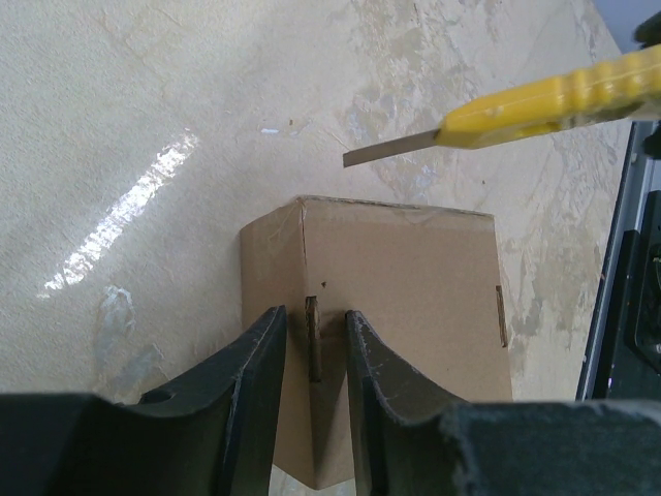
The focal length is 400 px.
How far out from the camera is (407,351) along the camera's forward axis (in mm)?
163

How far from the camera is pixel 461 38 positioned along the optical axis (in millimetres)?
311

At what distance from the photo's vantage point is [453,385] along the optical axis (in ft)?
0.576

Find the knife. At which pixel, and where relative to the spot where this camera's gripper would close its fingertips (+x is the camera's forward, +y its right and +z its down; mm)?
[547,98], offset (-73, 48, -53)

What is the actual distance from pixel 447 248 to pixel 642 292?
34.4 cm

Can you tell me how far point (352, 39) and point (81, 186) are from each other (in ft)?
0.586

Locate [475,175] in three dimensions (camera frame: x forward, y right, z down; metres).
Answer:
(0.299, 0.103, -0.057)

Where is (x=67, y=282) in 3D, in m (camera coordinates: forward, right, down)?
(0.154, -0.104, 0.012)

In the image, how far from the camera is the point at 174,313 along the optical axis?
0.174 metres

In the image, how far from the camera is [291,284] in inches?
5.89

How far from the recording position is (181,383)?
80mm

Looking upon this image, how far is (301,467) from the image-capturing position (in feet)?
0.463

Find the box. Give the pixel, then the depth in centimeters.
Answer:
(412, 289), 16.7 centimeters

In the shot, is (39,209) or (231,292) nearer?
(39,209)

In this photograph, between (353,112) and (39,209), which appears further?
(353,112)

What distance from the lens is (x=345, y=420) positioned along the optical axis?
0.144 metres

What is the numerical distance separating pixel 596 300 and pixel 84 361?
40.8cm

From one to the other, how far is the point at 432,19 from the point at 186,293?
0.262m

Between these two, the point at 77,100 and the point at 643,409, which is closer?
the point at 643,409
